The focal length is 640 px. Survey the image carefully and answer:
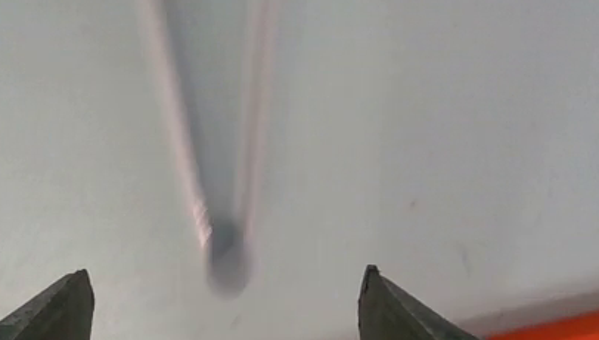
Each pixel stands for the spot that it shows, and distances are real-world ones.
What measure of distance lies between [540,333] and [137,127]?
21.3 centimetres

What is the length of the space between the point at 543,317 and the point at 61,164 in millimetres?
230

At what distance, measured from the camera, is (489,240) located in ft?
0.91

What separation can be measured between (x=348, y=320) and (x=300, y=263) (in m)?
0.04

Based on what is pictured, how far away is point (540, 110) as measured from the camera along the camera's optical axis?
0.26 m

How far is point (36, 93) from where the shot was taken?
0.649 feet

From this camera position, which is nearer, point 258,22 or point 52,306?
point 52,306

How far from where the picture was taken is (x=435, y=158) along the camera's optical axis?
0.25 metres

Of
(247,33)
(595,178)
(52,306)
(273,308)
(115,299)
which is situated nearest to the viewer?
(52,306)

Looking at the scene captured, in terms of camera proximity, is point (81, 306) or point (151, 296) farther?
point (151, 296)

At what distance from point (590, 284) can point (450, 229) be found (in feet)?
0.28

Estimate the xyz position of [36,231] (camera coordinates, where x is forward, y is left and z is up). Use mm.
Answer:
(216, 93, -22)

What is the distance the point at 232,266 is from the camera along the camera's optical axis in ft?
0.81

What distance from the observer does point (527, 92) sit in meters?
0.25

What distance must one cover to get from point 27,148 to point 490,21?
166mm

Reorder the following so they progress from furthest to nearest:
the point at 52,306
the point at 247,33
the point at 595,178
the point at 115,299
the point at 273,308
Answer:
the point at 595,178 > the point at 273,308 > the point at 115,299 > the point at 247,33 > the point at 52,306

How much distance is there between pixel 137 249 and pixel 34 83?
0.07 meters

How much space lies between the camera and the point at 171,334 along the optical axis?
0.25 meters

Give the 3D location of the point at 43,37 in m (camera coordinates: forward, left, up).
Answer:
(0.192, 0.079, 0.041)

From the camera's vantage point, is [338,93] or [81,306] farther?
[338,93]

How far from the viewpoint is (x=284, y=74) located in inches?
8.69

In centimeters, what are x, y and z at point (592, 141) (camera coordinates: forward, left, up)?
(27.2, -11.7, 1.1)

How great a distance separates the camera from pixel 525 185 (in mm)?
271
